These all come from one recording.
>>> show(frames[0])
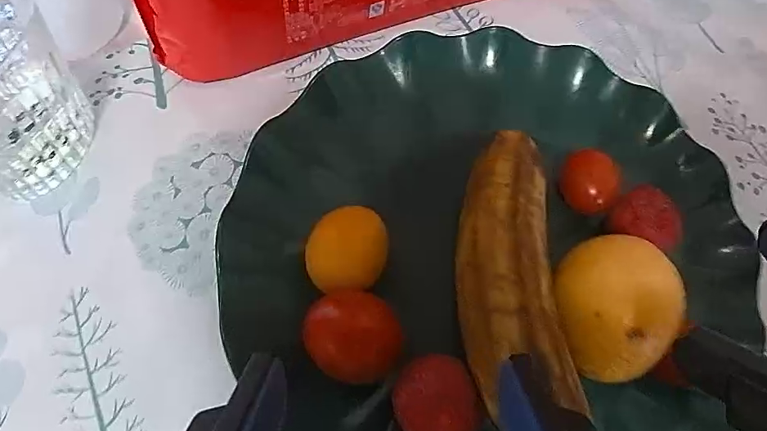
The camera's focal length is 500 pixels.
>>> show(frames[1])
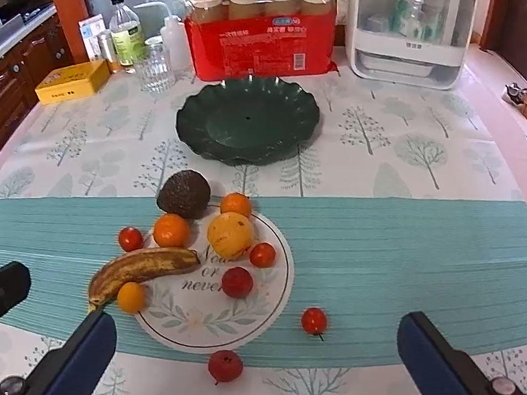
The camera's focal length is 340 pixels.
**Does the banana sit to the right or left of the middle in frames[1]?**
Left.

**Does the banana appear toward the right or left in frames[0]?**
Right.

